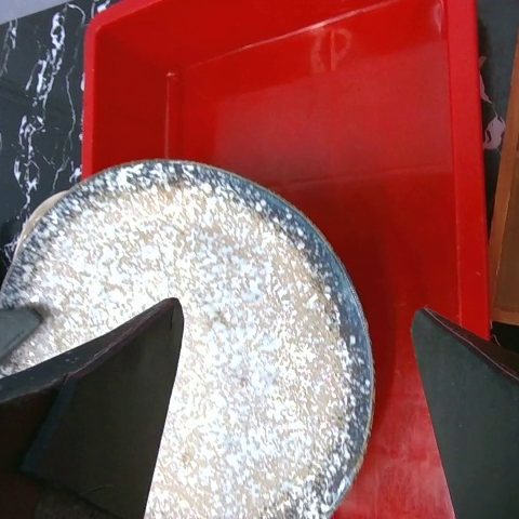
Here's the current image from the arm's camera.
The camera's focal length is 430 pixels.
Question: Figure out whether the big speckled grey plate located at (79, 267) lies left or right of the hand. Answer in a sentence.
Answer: To center on the big speckled grey plate located at (79, 267), the arm must translate left.

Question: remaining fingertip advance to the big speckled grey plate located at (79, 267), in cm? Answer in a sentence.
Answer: The approach-axis offset between the TCP and the big speckled grey plate located at (79, 267) is 10.9 cm.

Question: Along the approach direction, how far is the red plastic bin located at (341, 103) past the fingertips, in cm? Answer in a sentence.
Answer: Depth-wise, along the approach, the red plastic bin located at (341, 103) lies in front of the fingers by 21.3 cm.

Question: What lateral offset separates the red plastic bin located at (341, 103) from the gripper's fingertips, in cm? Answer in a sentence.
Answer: Laterally, the red plastic bin located at (341, 103) lies away from the gripper tips by 3.4 cm to the right.

